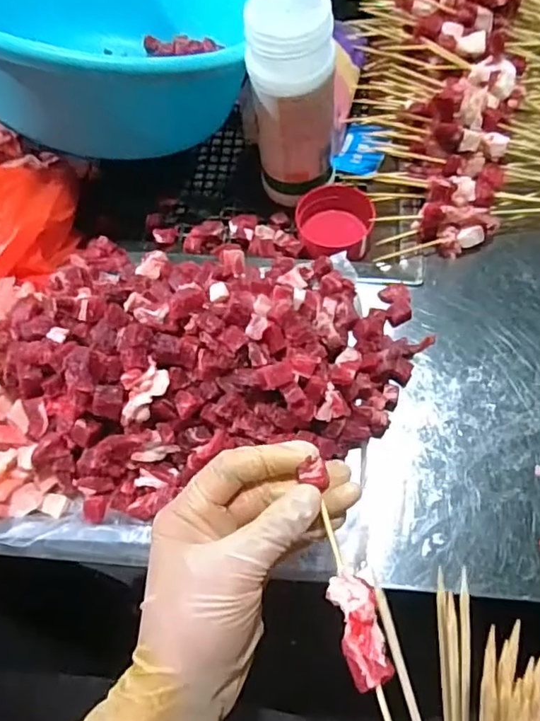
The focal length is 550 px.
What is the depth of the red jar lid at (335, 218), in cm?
46.8
